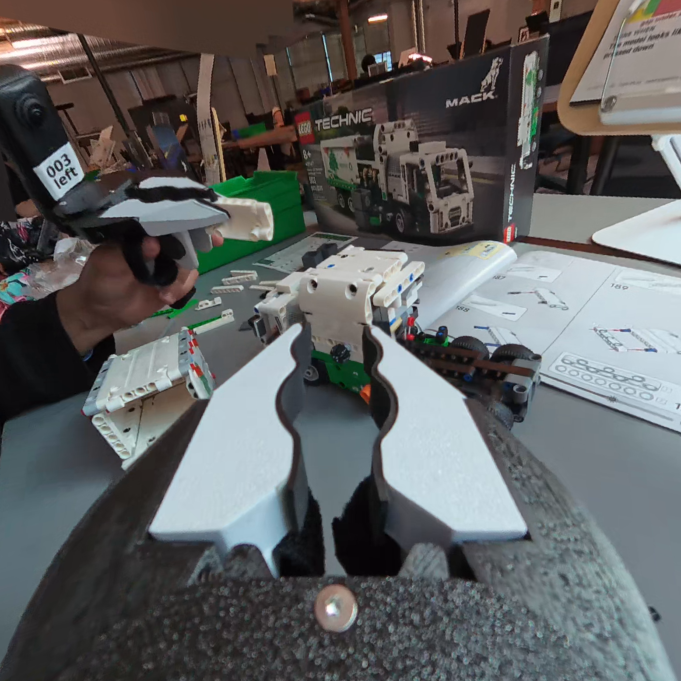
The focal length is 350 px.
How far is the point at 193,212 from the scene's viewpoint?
264 mm

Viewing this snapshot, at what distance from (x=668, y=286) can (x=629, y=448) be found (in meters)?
0.19

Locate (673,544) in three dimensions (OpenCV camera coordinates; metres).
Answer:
(0.148, 0.091, 0.150)

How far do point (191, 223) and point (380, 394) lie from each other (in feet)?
0.75

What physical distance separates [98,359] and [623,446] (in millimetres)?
469

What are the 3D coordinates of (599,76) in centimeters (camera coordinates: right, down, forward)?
(23.3, -23.6, 33.5)

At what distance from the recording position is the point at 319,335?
25.2 cm

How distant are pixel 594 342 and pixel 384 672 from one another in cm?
29.5

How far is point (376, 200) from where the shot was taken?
532 mm

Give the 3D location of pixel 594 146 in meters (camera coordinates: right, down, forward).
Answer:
(1.050, -0.793, 1.519)

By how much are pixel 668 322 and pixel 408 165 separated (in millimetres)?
326

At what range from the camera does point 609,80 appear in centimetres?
32.7

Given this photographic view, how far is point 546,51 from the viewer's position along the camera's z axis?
0.36 metres

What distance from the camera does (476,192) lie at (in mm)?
413

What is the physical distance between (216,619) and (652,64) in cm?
45.0

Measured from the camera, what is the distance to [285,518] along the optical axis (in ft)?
0.23

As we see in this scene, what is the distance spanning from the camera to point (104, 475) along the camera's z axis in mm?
264

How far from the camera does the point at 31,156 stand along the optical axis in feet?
0.90
